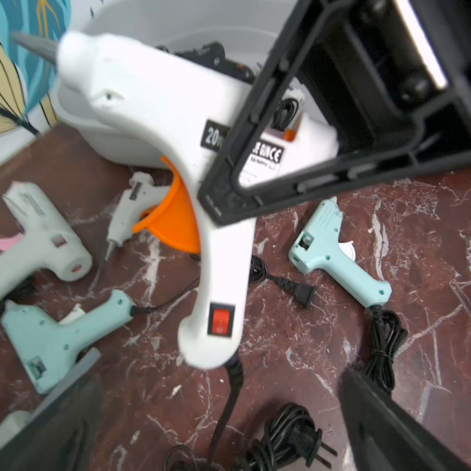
The gripper's remaining advance to be level with the large white glue gun at (x=148, y=92) is 1.6 inches.
Moving straight along its axis, the tool tip reaches the level of the plug at (x=303, y=439) after 2.4 inches.
You point straight at the plug at (x=303, y=439) after moving 2.7 inches right and 5.9 inches down.
In this image, the mint glue gun at (x=316, y=251) sits on the gripper's right.
Laterally, the large white glue gun at (x=148, y=92) lies away from the gripper tips by 1.0 inches left.
The depth of the mint glue gun at (x=316, y=251) is 12.2 inches.
